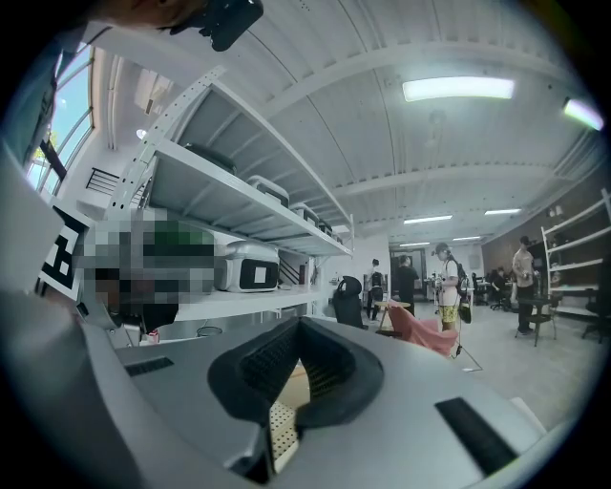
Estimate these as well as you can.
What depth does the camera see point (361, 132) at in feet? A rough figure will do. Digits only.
5
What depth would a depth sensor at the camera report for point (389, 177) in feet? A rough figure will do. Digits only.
7
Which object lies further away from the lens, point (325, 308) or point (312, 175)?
point (325, 308)
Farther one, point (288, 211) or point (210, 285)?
point (288, 211)
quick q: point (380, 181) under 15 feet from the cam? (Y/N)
Y
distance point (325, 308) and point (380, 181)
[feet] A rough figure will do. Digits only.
8
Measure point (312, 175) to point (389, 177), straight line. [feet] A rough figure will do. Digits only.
7
